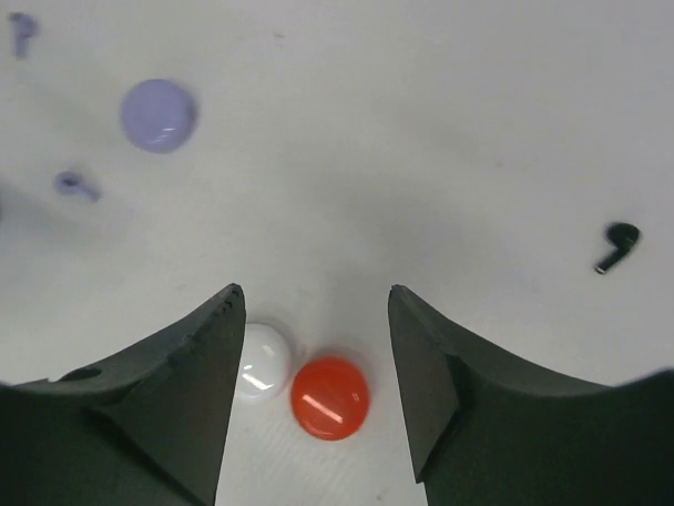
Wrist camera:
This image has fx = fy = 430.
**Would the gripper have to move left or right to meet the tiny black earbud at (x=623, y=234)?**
Right

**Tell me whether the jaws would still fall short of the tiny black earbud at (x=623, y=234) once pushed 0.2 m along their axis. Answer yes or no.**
No

